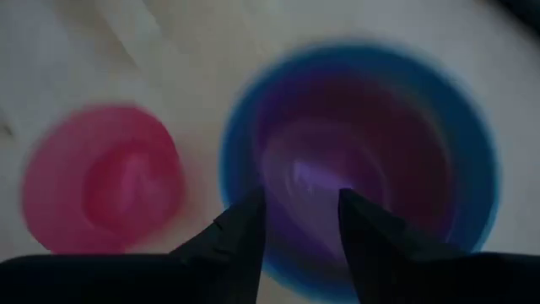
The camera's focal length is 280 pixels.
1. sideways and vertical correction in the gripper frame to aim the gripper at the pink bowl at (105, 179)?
Left 0.159m, down 0.052m.
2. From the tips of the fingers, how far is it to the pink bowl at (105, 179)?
0.208m.
